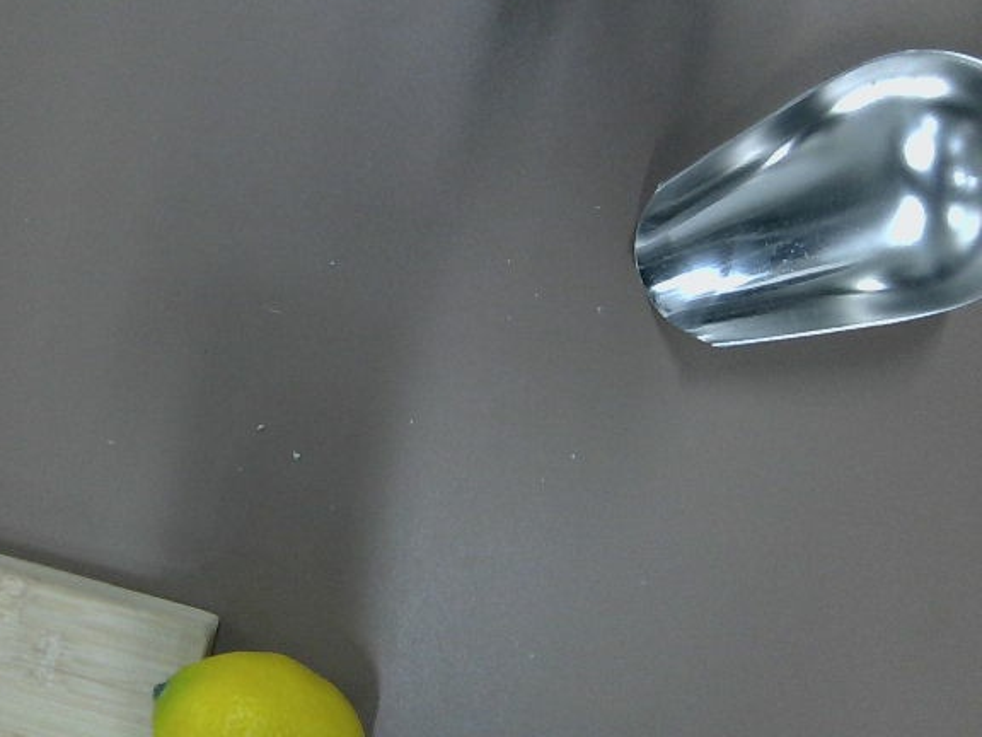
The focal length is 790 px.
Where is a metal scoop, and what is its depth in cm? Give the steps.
Position in the image: (820, 200)
Endpoints: (798, 96), (833, 331)
Size in pixels = sqrt((833 - 798)^2 + (331 - 96)^2) = 238 px
Real size ≈ 9.2 cm
Depth = focal length * real size / size in pixels = 790 * 9.2 / 238 = 30.5 cm
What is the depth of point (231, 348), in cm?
33.9
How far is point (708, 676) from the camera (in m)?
0.342
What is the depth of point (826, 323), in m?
0.311
